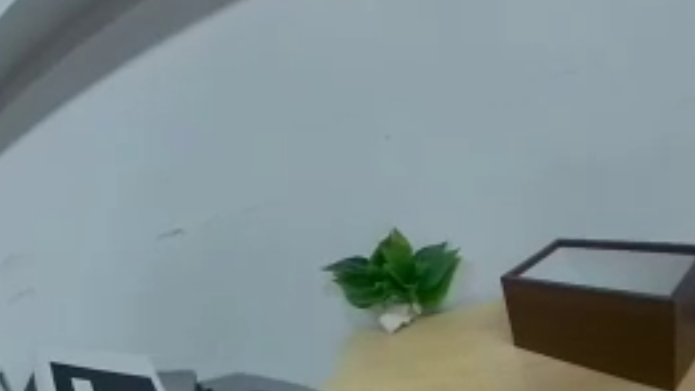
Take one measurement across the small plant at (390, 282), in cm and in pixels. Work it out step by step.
Actual size ≈ 18.7 cm
Opposite edges: (352, 303), (454, 250)
Size in the image = √((454 - 352)² + (303 - 250)²) = 115 px
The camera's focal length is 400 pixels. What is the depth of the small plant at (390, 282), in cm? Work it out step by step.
Distance = focal length × actual size / size in the image = 400 × 18.7 / 115 = 65.0 cm
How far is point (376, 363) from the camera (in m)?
0.571
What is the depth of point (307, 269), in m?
0.714
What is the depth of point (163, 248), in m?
0.790
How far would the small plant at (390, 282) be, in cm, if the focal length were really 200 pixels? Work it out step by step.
Distance = focal length × actual size / size in the image = 200 × 18.7 / 115 = 32.5 cm
